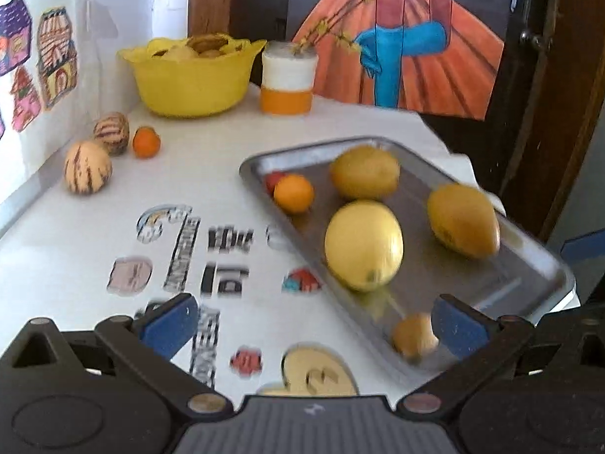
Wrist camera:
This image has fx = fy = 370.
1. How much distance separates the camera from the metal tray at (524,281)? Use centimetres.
27 cm.
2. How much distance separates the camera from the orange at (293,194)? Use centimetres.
31 cm.
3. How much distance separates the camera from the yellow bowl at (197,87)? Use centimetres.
45 cm.
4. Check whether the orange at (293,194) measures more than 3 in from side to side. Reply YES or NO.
NO.
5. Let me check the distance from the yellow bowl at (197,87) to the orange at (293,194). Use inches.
9 in.
